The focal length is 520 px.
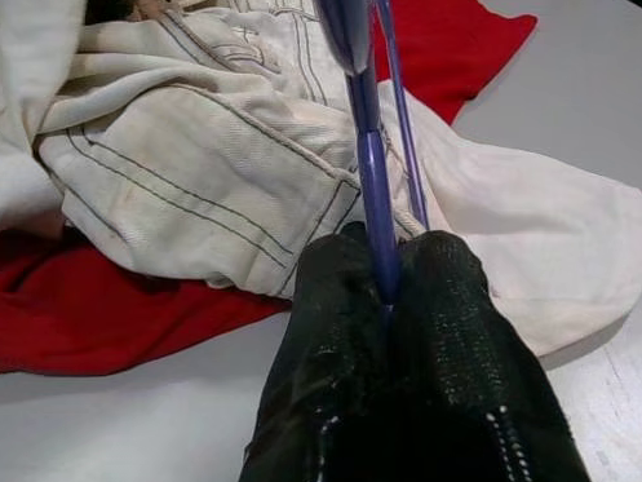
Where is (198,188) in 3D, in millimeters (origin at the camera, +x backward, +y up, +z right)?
(-172, 17, -39)

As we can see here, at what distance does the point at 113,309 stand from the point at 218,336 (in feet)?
0.136

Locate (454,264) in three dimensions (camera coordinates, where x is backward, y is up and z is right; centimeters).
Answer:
(-7.4, -0.3, 1.9)

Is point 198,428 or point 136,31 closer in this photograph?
point 198,428

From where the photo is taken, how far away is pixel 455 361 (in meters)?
0.060

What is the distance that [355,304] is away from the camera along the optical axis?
71 millimetres

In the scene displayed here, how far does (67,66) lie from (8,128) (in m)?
0.030

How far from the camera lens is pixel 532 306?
0.630 ft

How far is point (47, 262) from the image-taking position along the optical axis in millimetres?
215

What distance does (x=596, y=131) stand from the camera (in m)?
0.337

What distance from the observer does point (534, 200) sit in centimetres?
24.5

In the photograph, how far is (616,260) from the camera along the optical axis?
22.1cm

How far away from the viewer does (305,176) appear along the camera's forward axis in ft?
0.539

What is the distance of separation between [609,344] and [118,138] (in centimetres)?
19.0

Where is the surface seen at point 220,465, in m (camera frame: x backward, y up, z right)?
(-0.157, -0.065, -0.029)

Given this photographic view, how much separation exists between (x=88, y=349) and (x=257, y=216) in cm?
7.5

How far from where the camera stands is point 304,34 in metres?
0.293

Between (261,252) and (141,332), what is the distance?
5.5cm

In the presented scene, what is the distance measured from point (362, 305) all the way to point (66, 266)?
0.177 meters
